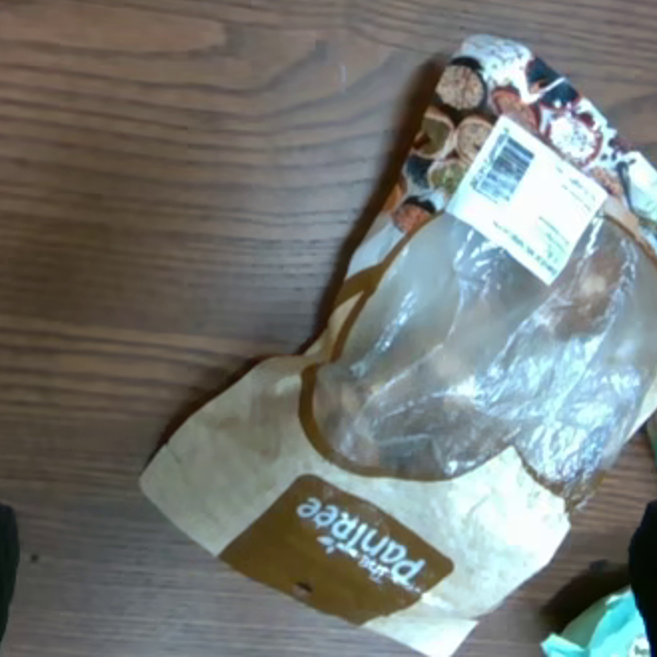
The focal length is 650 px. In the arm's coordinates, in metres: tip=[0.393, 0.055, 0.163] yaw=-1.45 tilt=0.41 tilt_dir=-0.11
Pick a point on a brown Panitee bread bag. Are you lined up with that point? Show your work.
Brown Panitee bread bag: at (476, 358)
Spot straight below the gripper: (275, 367)
Error right in the image ≈ 0.067 m
Error up in the image ≈ 0.007 m
Image right, in the arm's axes = (cos(yaw), sin(yaw)) = (cos(-1.45), sin(-1.45)) = (0.121, -0.993)
Image up, in the arm's axes = (-sin(yaw), cos(yaw)) = (0.993, 0.121)
Move = error right * image right + error up * image up = 0.067 * (0.121, -0.993) + 0.007 * (0.993, 0.121) = (0.015, -0.066) m
New position = tip + move = (0.393, 0.055) + (0.015, -0.066) = (0.408, -0.011) m
Length of the move = sqrt(0.015^2 + (-0.066)^2) = 0.068 m
Lined up (within 0.02 m)? 0.068 >= 0.02, so no
